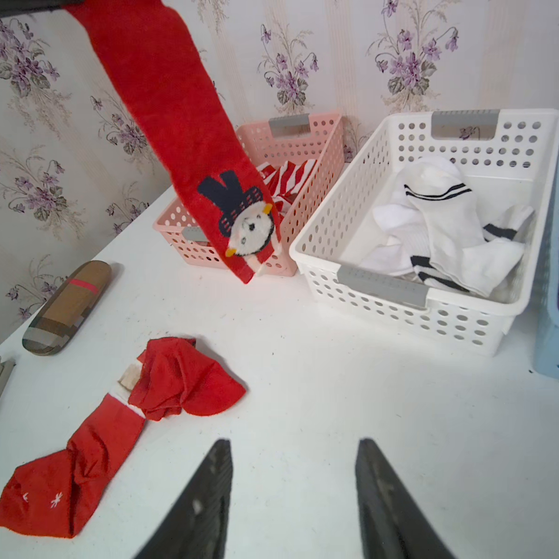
In the photo, the red sock near (141, 39) is found to the left of the gripper.
From the viewpoint of this photo, the red sock near (141, 39) is 20 centimeters away.
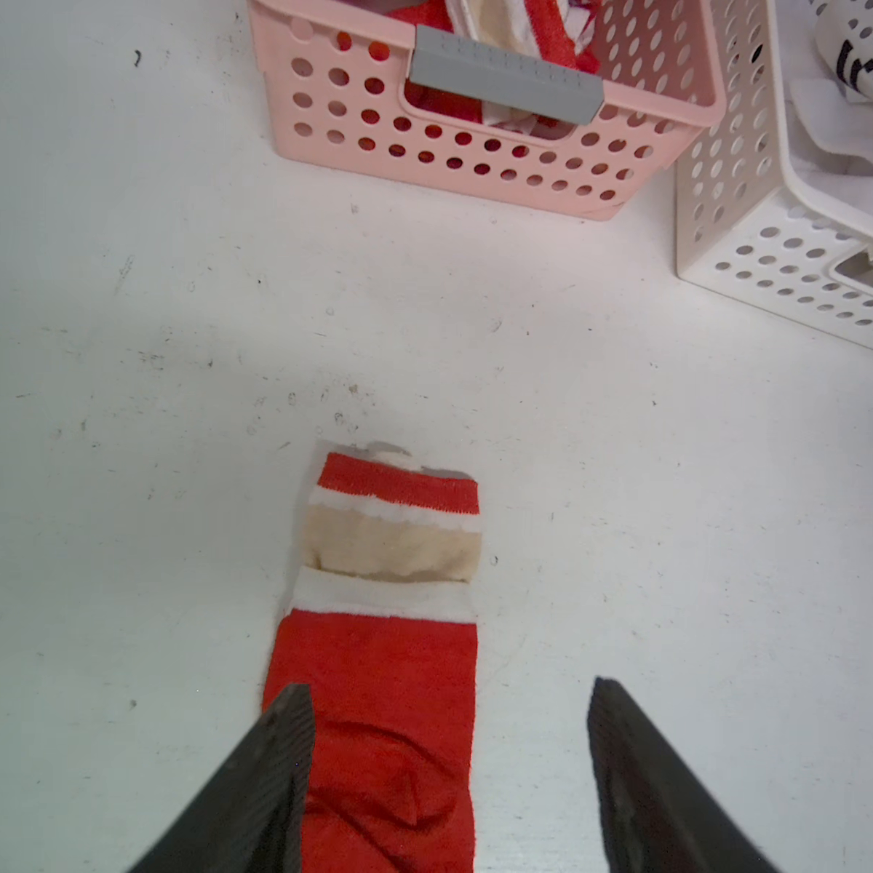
In the photo, the white basket near (766, 238) is found to the right of the gripper.
From the viewpoint of this photo, the pink basket near (329, 49) is 19 centimeters away.
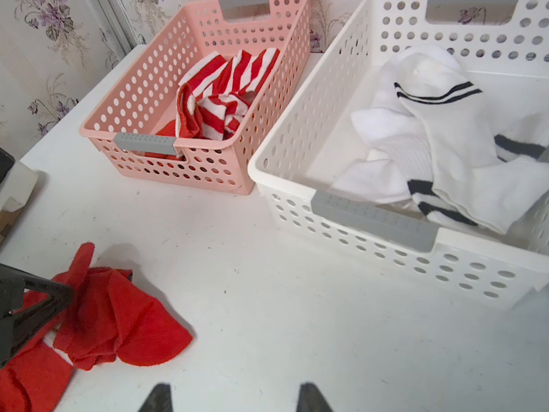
In the photo, the pink basket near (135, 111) is found to the left of the gripper.
From the viewpoint of this photo, the pink basket is 46 centimeters away.
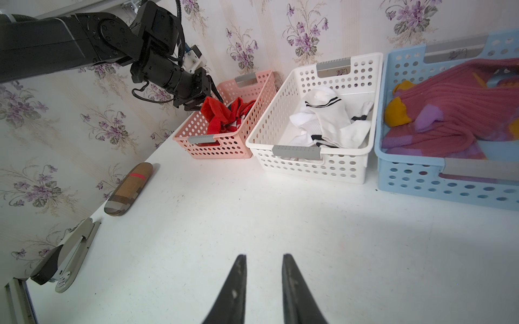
In the photo, the white basket near (343, 163) is found to the right of the gripper.
From the viewpoint of this photo, the blue basket near (408, 174) is 23 centimeters away.
